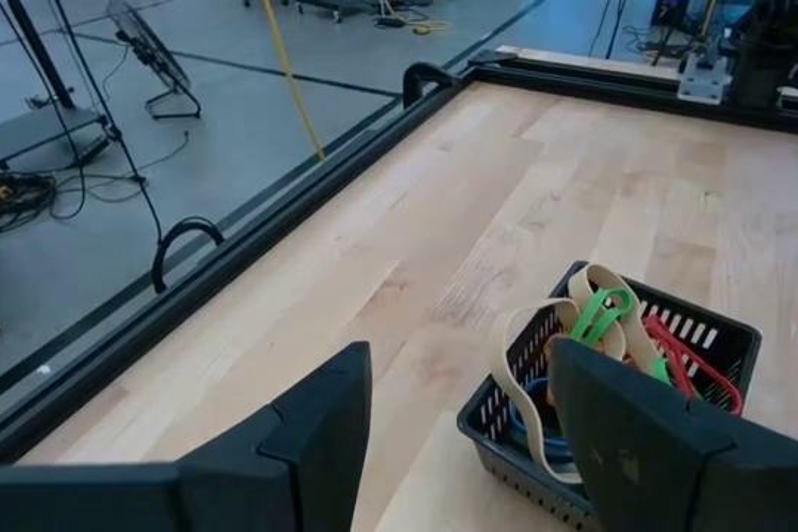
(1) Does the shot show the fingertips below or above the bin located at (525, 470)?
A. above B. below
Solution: A
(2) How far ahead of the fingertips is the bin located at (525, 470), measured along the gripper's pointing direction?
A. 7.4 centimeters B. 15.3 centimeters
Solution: A
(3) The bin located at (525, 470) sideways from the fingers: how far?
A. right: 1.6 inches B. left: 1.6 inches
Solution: A
